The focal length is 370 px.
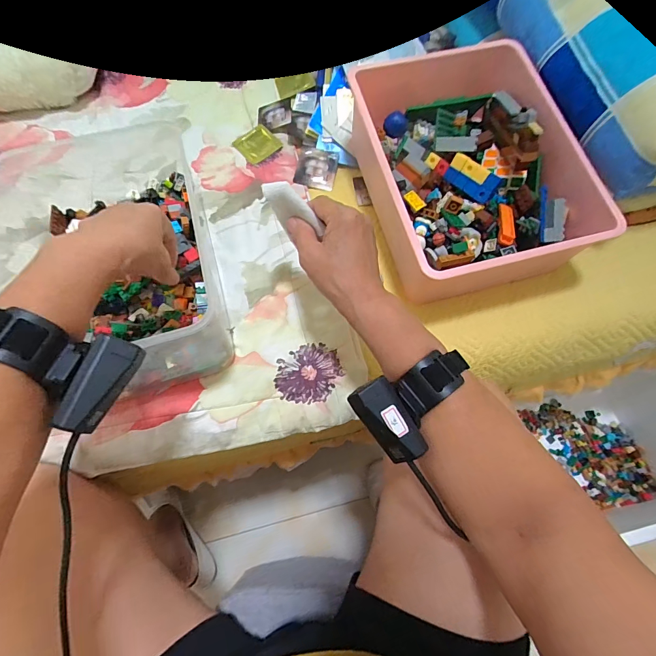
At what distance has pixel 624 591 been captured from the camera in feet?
0.681

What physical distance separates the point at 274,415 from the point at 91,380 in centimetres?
20.7

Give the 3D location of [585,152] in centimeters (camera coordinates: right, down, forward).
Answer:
(31.5, -21.4, 45.5)

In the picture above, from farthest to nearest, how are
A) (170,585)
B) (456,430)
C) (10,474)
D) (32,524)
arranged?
1. (170,585)
2. (32,524)
3. (456,430)
4. (10,474)

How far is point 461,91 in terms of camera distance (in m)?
0.555

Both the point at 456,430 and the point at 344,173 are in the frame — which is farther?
the point at 344,173

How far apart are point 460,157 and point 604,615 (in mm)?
436

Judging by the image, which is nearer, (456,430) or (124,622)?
(456,430)

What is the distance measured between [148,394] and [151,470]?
170 millimetres

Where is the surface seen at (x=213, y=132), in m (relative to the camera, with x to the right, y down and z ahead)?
(-0.187, -0.319, 0.611)

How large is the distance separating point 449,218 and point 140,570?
1.672 feet

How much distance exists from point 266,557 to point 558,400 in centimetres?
72.9

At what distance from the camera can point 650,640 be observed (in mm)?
184

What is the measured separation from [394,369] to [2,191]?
1.997 ft

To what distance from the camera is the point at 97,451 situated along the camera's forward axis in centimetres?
40.8

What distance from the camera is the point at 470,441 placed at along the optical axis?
0.968 ft

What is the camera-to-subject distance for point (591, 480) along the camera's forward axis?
79.8cm

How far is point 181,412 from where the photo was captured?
421 mm

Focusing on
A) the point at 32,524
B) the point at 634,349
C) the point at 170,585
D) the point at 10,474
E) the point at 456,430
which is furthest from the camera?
the point at 634,349

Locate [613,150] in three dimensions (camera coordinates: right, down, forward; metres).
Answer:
(0.317, -0.197, 0.415)

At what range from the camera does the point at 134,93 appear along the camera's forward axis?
2.152 ft

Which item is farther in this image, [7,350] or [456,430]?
[456,430]

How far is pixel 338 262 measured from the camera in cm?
33.1
